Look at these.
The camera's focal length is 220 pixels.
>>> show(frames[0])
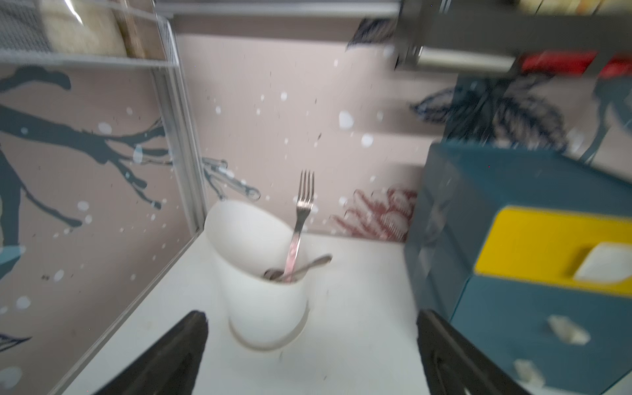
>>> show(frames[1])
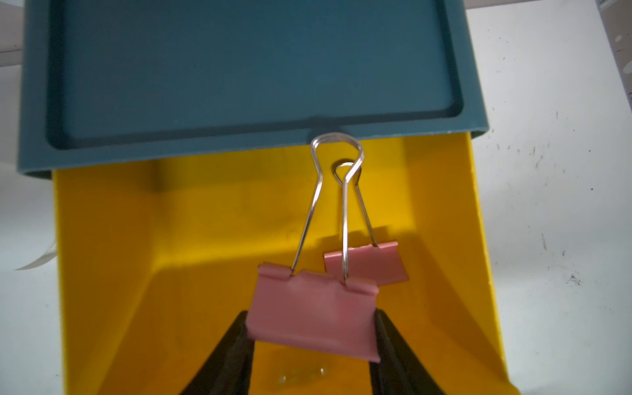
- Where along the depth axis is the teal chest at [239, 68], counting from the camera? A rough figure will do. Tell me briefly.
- About 9 cm.
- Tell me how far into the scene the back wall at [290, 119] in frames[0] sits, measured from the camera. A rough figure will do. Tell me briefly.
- Looks like 47 cm.
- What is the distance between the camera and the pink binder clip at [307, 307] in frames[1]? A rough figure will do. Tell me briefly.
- 9 cm from the camera.
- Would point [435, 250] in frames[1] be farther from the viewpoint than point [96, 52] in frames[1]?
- yes
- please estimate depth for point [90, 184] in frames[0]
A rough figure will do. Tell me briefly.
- 33 cm.
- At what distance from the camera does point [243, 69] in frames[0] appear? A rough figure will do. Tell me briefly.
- I'd estimate 44 cm.
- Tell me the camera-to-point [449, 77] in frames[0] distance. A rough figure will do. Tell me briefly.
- It's 41 cm away.
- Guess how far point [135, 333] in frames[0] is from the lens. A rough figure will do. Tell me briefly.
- Around 31 cm.
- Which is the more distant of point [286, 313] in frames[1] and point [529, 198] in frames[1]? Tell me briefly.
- Probably point [529, 198] in frames[1].
